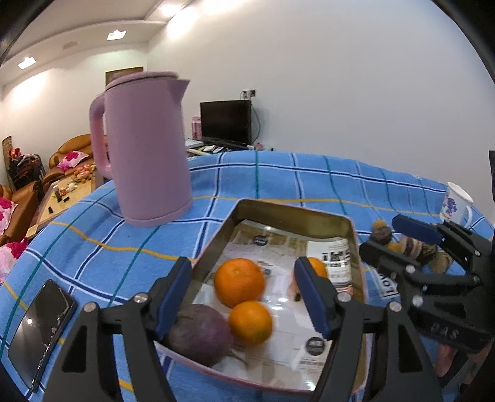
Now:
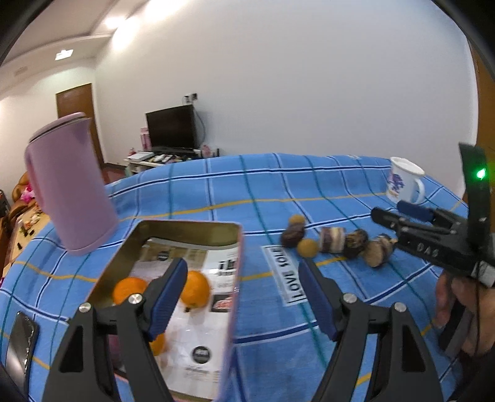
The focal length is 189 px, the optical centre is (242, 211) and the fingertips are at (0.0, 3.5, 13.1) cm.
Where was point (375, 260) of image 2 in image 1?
[440, 268]
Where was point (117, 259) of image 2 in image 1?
[216, 237]
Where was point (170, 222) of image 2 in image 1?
[278, 206]
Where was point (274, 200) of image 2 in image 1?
[356, 203]
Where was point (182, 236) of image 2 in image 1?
[282, 223]
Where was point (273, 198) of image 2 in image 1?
[355, 202]
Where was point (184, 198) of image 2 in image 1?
[271, 187]
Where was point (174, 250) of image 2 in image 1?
[272, 236]
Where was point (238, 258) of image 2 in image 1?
[353, 251]
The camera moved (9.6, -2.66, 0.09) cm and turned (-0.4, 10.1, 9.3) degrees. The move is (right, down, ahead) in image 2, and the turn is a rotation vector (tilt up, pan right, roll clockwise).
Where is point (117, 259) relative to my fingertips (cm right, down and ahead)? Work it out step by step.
In image 1: (216, 237)
Lens distortion: too large to triangulate
Depth by eye ≈ 18.6 cm
Right of the camera ≈ -15.1 cm
Down from the camera ≈ 5.8 cm
From the fingertips = (right, down, depth) - fingertips = (-15.1, 5.8, 18.6) - (0.0, 3.5, 13.1) = (-15.1, 2.3, 5.5) cm
If I closed now, would that point be between the fingertips? no
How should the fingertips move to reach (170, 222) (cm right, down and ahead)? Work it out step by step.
In image 1: (278, 206)
Lens distortion: small
With the camera's turn undone = (278, 206) rotated by (0.4, -10.1, -9.3) degrees = (243, 202)
Disparity in x = 243 - 170 = 73 px
Pixels from centre = 243 - 242 = 1 px
Depth = (focal length · move right - pixels from centre · move ahead) / disparity = (189 · 9.6 - 1 · 0.09) / 73 = (1814.4 - 0.09) / 73 = 1814.31 / 73 = 24.9 cm
Right of the camera ≈ -10.0 cm
Down from the camera ≈ 1.5 cm
From the fingertips = (right, down, depth) - fingertips = (-10.0, 1.5, 24.9) - (0.0, 3.5, 13.1) = (-10.0, -2.0, 11.8) cm
If I closed now, would that point be between the fingertips? no
